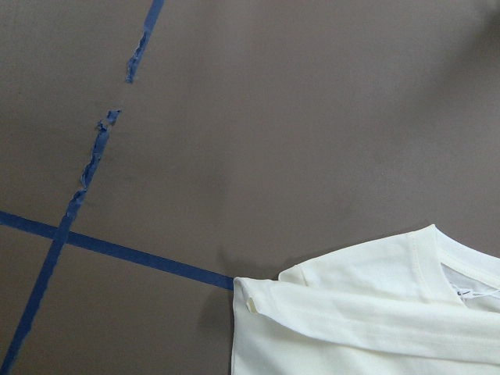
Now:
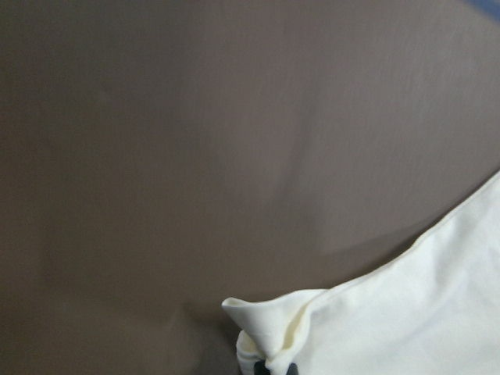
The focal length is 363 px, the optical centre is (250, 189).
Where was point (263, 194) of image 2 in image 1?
out of view
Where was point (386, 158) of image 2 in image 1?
out of view
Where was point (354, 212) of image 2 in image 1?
out of view
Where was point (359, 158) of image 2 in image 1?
out of view
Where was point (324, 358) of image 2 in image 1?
out of view
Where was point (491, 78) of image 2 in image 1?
out of view
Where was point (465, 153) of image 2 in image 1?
out of view
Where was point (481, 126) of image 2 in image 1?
out of view
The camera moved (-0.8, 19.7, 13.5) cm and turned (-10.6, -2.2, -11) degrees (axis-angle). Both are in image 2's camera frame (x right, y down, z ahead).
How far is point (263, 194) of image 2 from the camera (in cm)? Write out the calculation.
Same point in image 1: out of view, so can't triangulate
Depth by eye ≈ 16.8 cm
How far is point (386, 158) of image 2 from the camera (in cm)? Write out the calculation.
Same point in image 1: out of view, so can't triangulate
Depth by eye ≈ 17.3 cm
